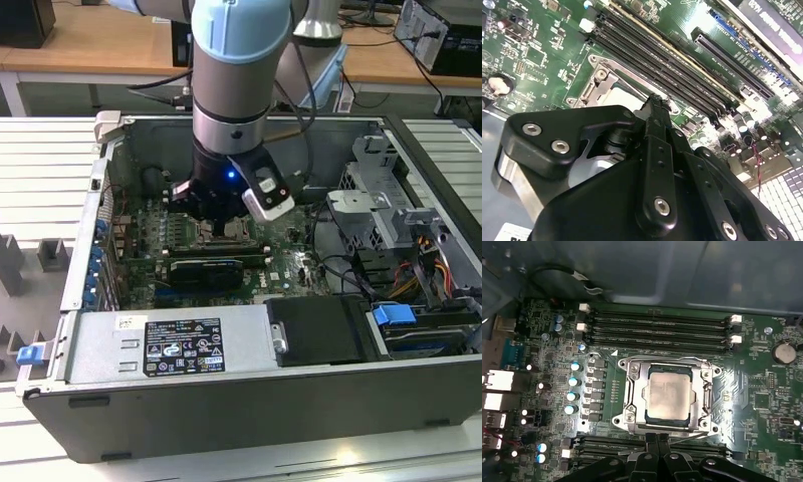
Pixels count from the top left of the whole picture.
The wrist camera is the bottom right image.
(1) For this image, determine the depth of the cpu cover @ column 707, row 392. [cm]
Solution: Approximately 19.9cm.
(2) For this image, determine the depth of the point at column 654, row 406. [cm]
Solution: Approximately 19.6cm.
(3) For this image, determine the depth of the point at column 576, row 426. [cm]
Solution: Approximately 20.1cm.
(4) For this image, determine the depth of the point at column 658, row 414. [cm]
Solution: Approximately 19.5cm.
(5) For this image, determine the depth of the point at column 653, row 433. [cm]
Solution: Approximately 15.2cm.
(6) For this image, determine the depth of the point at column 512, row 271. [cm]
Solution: Approximately 16.4cm.
